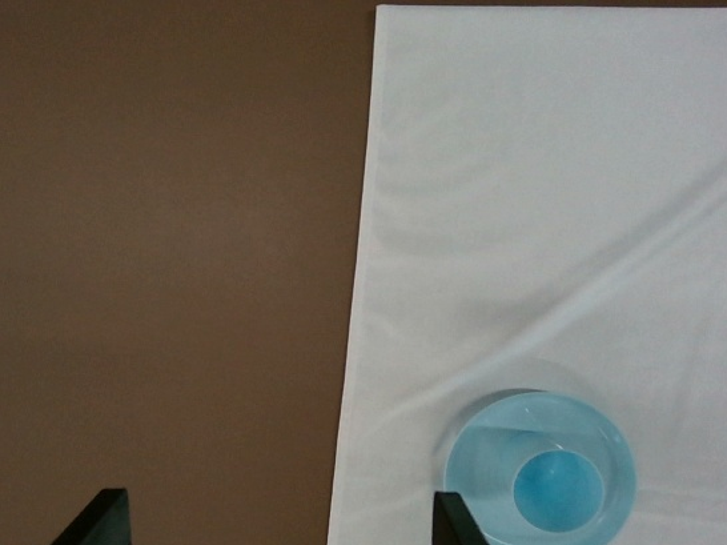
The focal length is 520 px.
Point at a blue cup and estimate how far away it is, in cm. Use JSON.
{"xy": [554, 489], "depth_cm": 50.4}
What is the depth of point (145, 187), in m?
0.542
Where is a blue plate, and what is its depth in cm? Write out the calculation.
Location: (474, 461)
Edge pixels: (452, 449), (633, 503)
Apparent span = √((633 − 452)² + (503 − 449)²) = 189 px
True span ≈ 18.7 cm
Distance = focal length × true span ÷ apparent span = 520 × 18.7 ÷ 189 = 51.4 cm
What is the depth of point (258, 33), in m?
0.510
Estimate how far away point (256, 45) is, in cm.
51.2
